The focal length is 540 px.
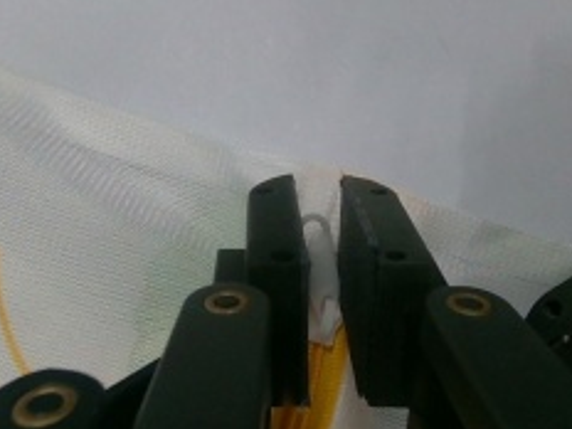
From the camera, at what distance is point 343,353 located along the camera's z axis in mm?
95

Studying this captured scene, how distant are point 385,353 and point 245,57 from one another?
0.089m

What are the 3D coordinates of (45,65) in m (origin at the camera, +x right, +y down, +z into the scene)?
(-0.057, -0.035, 0.126)

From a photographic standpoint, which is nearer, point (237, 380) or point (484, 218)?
point (237, 380)

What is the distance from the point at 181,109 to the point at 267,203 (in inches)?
2.01

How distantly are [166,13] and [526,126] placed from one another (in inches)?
3.76

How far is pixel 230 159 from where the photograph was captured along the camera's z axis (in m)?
0.120

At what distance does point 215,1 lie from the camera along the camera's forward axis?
5.57 inches

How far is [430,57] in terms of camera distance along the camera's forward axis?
0.142m

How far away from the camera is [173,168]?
117mm

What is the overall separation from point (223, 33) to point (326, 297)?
7.6 cm

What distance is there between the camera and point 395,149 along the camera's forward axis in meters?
0.128

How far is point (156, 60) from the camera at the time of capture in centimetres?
13.1

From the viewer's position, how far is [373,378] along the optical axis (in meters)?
0.074

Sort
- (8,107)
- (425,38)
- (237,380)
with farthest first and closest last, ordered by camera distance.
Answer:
(425,38), (8,107), (237,380)

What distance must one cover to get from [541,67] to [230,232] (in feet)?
0.318

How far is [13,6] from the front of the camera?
0.436 ft

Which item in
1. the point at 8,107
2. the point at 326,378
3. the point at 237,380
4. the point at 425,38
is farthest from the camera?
the point at 425,38

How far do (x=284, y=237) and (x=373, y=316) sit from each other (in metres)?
0.016

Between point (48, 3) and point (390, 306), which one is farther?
point (48, 3)

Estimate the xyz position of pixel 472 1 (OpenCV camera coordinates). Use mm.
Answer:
(52, -60, 153)

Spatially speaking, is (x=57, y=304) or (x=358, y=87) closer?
(x=57, y=304)

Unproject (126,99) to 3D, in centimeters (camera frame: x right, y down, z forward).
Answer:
(-3.7, -2.6, 12.5)
